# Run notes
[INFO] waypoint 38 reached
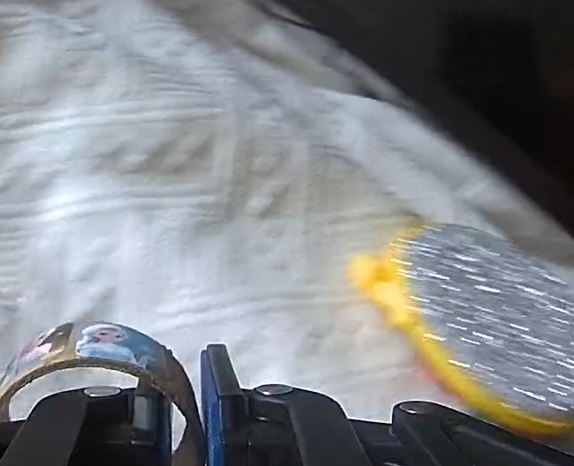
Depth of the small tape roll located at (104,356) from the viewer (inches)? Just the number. 4.6
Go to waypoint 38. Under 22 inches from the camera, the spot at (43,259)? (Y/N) Y
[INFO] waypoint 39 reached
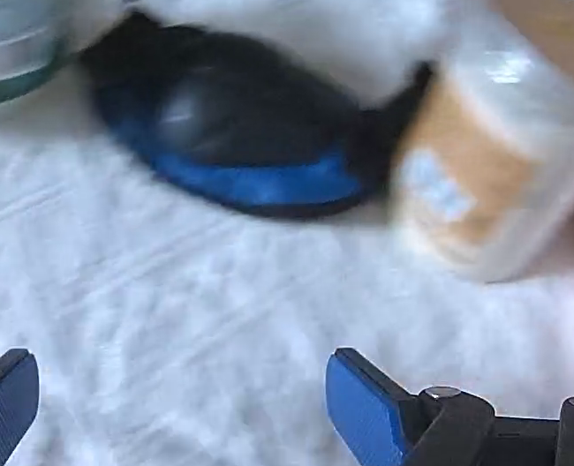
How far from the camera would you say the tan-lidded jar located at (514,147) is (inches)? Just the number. 8.4
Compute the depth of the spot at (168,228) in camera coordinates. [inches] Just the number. 9.3
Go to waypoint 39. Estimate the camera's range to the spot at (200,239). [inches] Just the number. 9.4
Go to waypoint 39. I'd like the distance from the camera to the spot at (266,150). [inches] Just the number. 9.9
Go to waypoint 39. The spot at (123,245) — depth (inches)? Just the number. 8.9
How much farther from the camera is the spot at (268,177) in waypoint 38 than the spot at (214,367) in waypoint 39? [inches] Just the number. 2.3
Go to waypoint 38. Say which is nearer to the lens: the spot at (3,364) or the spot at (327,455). spot at (327,455)
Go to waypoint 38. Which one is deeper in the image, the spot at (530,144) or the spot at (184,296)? spot at (530,144)
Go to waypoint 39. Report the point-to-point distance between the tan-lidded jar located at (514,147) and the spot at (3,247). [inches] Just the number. 6.8
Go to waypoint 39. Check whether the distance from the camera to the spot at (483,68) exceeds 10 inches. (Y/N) N
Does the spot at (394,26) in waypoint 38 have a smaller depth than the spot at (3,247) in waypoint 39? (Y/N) N
